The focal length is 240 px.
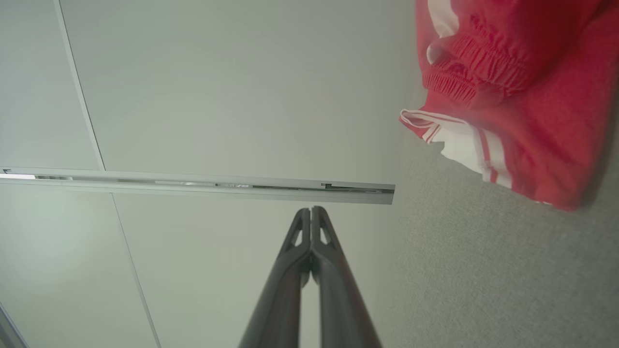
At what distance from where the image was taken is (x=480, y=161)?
171 millimetres

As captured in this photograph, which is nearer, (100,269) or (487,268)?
(487,268)

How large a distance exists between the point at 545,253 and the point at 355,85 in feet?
2.11

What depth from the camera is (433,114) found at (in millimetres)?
242

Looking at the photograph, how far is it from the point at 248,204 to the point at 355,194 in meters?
0.37

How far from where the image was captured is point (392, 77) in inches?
26.46

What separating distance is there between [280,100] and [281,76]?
0.211ft

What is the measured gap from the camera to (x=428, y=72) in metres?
0.24

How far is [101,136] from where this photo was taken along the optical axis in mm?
755

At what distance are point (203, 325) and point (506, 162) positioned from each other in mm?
1224

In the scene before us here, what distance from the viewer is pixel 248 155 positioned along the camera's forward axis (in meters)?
0.77

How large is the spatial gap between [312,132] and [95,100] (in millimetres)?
675

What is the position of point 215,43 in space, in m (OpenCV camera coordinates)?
(-0.262, -0.418, 0.654)

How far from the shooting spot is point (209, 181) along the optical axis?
2.650ft

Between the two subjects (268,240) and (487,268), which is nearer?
(487,268)

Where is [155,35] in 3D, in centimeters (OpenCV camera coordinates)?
(-42.7, -44.0, 64.4)

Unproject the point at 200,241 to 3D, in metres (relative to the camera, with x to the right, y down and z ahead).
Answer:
(-0.406, 0.179, 0.883)

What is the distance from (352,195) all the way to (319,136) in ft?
0.75

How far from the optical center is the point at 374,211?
2.713 ft

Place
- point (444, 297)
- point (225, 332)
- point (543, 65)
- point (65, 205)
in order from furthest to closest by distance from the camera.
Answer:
point (225, 332)
point (65, 205)
point (444, 297)
point (543, 65)

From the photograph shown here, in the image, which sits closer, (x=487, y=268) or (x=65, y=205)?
(x=487, y=268)

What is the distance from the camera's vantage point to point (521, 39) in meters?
0.14

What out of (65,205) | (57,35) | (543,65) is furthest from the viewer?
(65,205)
